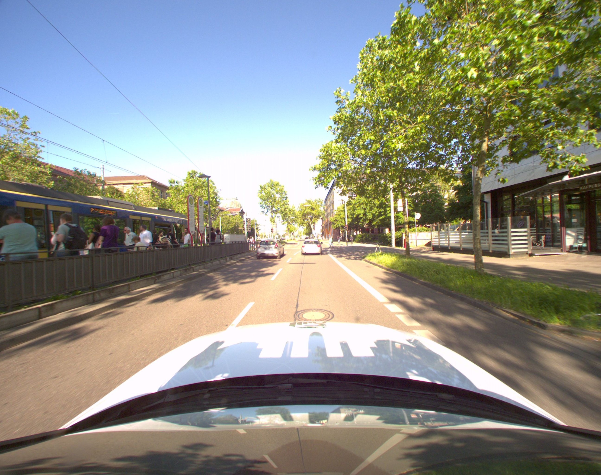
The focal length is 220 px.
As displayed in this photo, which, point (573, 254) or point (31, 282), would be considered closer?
point (31, 282)

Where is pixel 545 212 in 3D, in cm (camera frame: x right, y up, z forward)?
(1356, 132, 1266)

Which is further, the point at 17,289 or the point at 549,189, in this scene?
the point at 549,189

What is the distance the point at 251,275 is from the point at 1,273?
6.40m

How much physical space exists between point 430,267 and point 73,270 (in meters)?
9.31

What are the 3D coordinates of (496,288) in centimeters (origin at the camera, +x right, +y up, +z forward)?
(429, -116, 503)

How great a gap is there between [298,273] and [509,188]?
17.4m

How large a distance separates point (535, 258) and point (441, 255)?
4.47 meters

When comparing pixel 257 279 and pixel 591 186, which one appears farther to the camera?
pixel 591 186

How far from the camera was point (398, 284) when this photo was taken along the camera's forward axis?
282 inches

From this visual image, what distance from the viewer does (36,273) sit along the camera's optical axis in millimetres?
4113

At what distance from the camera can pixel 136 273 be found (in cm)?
652

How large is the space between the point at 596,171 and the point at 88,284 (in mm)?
18801

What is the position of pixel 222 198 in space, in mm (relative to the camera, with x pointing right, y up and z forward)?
(-13809, 6197, 37878)

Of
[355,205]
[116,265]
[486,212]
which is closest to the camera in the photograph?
[116,265]

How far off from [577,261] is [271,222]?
35481 millimetres

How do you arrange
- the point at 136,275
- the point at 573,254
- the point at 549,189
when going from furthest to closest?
the point at 549,189, the point at 573,254, the point at 136,275

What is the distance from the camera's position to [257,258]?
16.0 metres

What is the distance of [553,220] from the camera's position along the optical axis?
1185 centimetres

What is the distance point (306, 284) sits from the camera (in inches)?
292

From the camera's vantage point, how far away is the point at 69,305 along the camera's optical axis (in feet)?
14.8

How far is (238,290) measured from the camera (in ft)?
21.9

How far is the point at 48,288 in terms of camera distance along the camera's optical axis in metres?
4.28
